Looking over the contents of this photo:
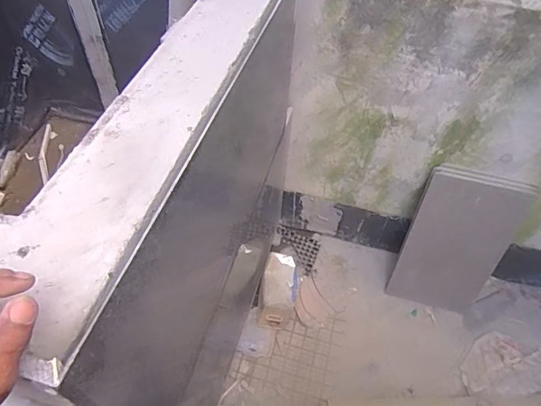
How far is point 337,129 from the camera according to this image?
1.358 meters

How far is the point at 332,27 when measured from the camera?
3.614 ft

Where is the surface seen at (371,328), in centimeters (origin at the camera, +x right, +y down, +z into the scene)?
(38.8, 48.4, 156.6)

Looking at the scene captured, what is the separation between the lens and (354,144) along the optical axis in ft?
4.597

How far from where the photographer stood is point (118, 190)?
21.66 inches

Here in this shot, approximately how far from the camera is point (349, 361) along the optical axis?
1490mm

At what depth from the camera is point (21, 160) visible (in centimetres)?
199.8

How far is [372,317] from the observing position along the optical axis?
159.9 centimetres

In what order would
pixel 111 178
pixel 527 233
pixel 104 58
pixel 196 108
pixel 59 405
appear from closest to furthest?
pixel 111 178 → pixel 196 108 → pixel 59 405 → pixel 527 233 → pixel 104 58

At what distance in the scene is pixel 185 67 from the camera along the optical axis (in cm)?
74.3

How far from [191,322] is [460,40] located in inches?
50.17

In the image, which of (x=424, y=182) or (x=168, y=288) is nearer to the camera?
(x=424, y=182)

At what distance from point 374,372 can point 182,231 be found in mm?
951

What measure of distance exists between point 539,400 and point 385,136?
1.065 m

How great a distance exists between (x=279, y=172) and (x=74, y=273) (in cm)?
114.9

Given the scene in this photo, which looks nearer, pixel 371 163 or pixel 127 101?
pixel 127 101

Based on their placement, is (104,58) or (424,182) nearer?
(424,182)

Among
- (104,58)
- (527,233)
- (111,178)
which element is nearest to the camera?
(111,178)

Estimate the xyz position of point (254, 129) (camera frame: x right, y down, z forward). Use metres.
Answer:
(-0.055, -0.258, 1.430)

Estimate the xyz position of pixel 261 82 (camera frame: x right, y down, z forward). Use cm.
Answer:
(-2.7, -37.5, 126.6)

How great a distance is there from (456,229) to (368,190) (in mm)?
332

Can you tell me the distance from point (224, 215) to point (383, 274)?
715 mm

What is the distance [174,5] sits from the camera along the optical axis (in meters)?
0.973
